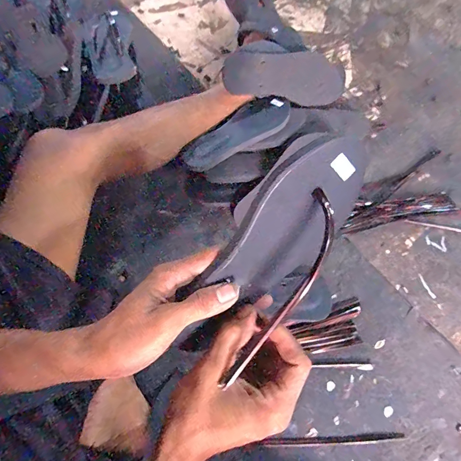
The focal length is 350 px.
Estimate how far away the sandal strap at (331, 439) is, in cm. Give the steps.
Endpoints: (258, 443), (404, 436)
Real size: about 20.4 cm
Size in pixels = sqrt((404 - 258)^2 + (443 - 436)^2) = 146 px
Distance = focal length * real size / size in pixels = 350 * 20.4 / 146 = 48.9 cm
